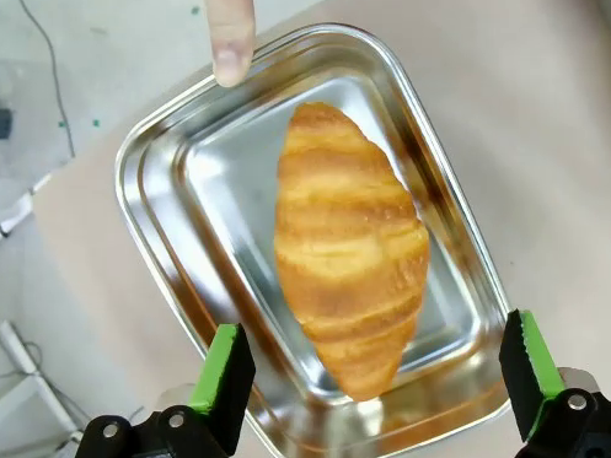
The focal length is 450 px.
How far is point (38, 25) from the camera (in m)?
1.10
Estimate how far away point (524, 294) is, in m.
0.23
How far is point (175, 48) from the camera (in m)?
1.08
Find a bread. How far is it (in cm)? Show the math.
Location: (350, 249)
Endpoints: (274, 251), (429, 251)
Size in the image = 429 - 274 = 155 px
Actual size: about 6.6 cm
Depth = focal length * actual size / size in the image = 450 * 6.6 / 155 = 19.2 cm
